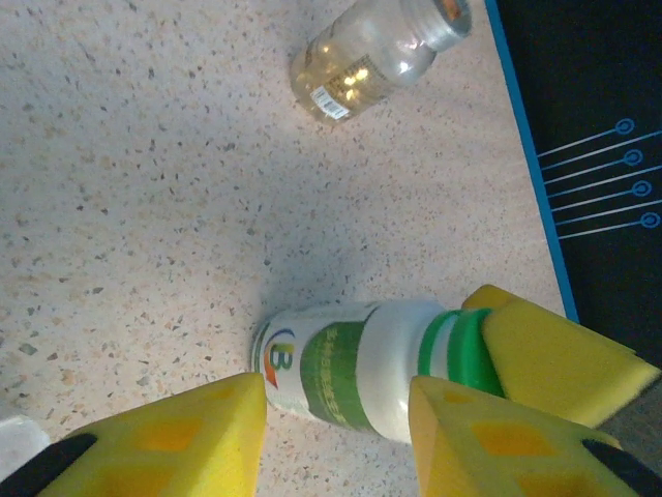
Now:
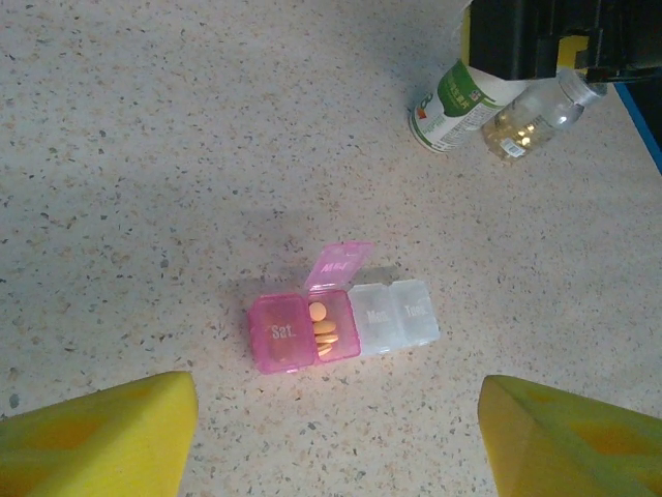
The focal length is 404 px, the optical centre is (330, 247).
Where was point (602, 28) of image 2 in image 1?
moved
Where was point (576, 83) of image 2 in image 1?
[424, 8]
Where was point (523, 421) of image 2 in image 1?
on the gripper
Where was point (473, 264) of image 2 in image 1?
[226, 314]
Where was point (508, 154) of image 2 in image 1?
[324, 114]
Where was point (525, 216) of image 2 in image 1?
[342, 215]
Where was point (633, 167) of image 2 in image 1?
[496, 137]
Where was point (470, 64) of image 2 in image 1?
moved
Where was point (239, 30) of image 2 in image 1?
out of view
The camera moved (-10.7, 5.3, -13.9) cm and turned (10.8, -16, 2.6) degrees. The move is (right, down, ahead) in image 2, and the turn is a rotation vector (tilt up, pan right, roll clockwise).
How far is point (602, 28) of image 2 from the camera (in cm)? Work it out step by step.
In image 1: it moved, so can't triangulate
Depth ≈ 20.3 cm
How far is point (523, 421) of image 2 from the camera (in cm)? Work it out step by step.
In image 1: it moves with the camera, so can't triangulate
Depth ≈ 7.2 cm
